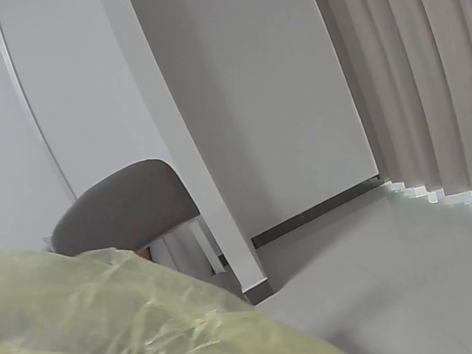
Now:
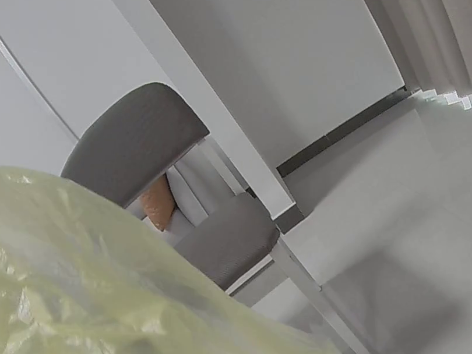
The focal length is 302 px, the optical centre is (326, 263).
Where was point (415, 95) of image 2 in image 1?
[385, 184]
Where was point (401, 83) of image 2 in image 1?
[375, 171]
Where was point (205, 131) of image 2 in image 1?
[196, 212]
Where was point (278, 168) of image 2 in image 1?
[253, 239]
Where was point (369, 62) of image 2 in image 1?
[345, 146]
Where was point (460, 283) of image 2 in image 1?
out of view
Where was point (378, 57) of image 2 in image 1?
[355, 143]
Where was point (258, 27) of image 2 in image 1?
[252, 105]
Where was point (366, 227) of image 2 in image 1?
[331, 310]
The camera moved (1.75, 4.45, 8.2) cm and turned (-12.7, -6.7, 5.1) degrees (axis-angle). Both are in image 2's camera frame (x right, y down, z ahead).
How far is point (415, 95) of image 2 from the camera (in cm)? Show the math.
Match in image 1: (385, 184)
Lens distortion: too large to triangulate
Depth by eye ≈ 196.1 cm
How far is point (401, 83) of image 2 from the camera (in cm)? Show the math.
Match in image 1: (375, 171)
Lens distortion: too large to triangulate
Depth by eye ≈ 193.1 cm
